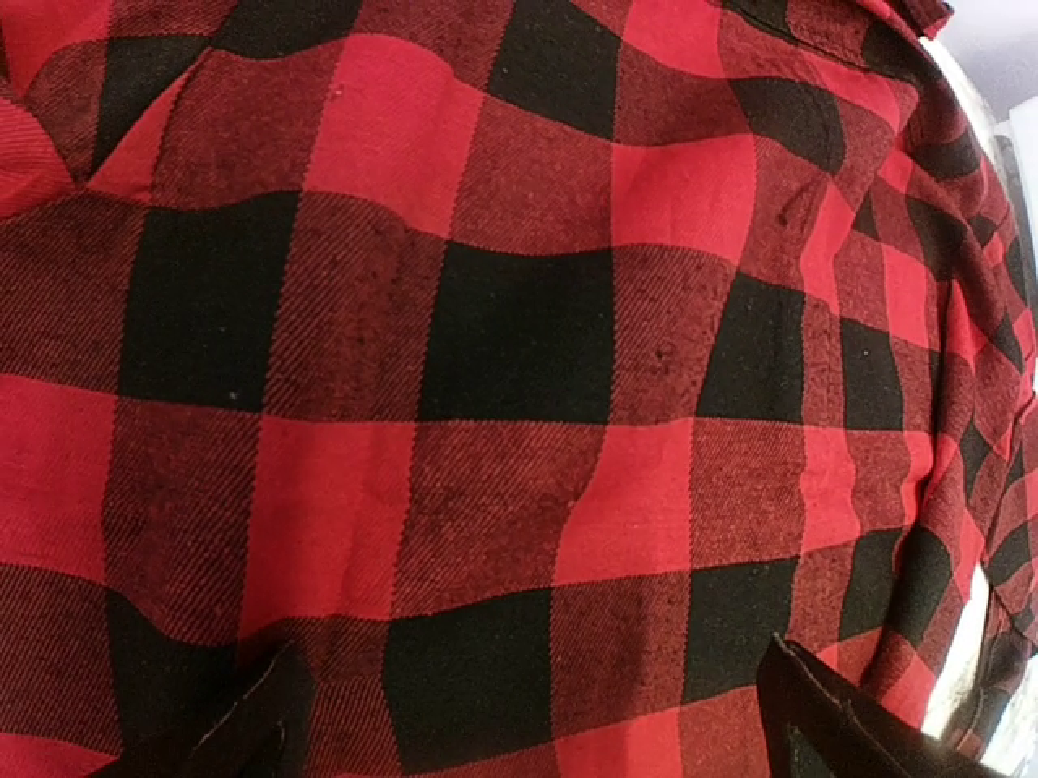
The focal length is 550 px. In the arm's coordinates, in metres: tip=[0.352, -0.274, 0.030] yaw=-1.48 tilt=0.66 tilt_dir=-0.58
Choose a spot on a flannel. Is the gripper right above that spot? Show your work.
Flannel: pixel (521, 357)
Spot straight below the gripper: (494, 648)
Error right in the picture ~ 0.006 m
Error up in the picture ~ 0.064 m
Picture right, in the arm's axes = (cos(yaw), sin(yaw)) = (cos(-1.48), sin(-1.48)) = (0.091, -0.996)
Picture up, in the arm's axes = (-sin(yaw), cos(yaw)) = (0.996, 0.091)
Move = error right * picture right + error up * picture up = 0.006 * (0.091, -0.996) + 0.064 * (0.996, 0.091) = (0.064, 0.000) m
New position = tip + move = (0.352, -0.274) + (0.064, 0.000) = (0.416, -0.274) m
Distance to move = sqrt(0.064**2 + 0.000**2) = 0.064 m
Lined up (within 0.02 m)? 0.064 >= 0.02, so no
